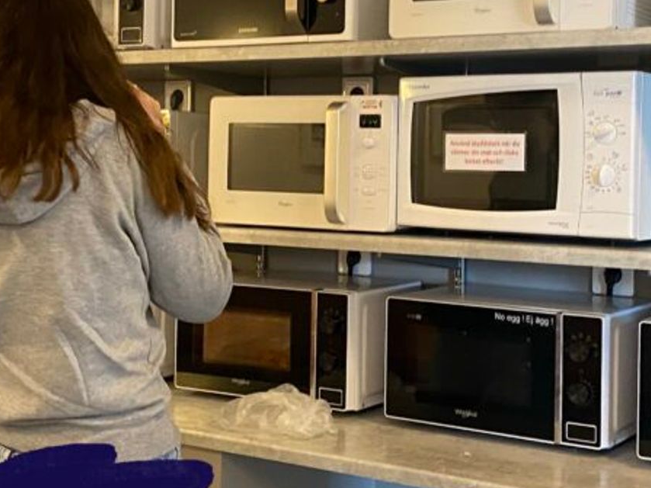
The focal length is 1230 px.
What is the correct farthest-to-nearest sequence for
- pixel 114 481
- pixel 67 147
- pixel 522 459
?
pixel 522 459 → pixel 67 147 → pixel 114 481

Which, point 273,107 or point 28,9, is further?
point 273,107

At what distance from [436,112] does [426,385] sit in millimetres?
509

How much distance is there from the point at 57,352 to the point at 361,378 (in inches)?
34.9

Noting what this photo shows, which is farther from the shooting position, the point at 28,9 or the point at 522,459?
the point at 522,459

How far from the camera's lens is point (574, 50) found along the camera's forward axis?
2143 millimetres

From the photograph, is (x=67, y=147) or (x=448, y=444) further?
(x=448, y=444)

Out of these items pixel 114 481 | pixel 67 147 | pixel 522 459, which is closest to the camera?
pixel 114 481

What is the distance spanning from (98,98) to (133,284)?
0.85 ft

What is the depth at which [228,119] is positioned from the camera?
2530mm

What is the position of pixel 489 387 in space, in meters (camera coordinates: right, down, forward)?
(0.30, 0.26, 2.25)

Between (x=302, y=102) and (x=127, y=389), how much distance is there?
913 mm

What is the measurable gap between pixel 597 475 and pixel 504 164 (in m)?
0.56

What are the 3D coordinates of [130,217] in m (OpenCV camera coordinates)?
(-0.27, -0.04, 1.68)

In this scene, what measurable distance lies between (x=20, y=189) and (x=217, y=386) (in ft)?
3.34

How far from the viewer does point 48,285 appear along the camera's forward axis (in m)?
1.62

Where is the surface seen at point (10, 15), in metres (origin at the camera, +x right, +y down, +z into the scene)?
(-0.43, -0.31, 1.65)

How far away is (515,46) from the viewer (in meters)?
2.12

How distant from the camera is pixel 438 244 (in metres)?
2.25

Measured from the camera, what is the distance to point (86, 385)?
164 centimetres

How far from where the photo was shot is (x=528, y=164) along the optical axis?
2.17 meters

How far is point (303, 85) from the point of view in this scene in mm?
2844

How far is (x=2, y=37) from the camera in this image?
1.64 m
